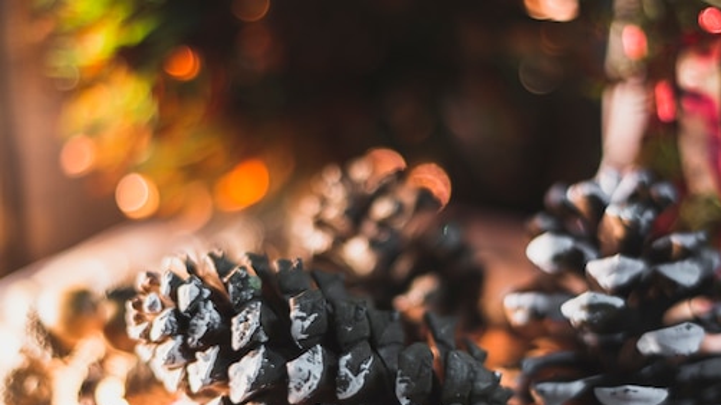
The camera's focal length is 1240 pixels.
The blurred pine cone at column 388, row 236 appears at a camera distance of 15.3 inches.
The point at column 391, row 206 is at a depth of 15.5 inches.
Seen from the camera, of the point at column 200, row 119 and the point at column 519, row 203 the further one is the point at column 519, row 203.
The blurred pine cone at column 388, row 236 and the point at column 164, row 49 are 4.3 inches apart.
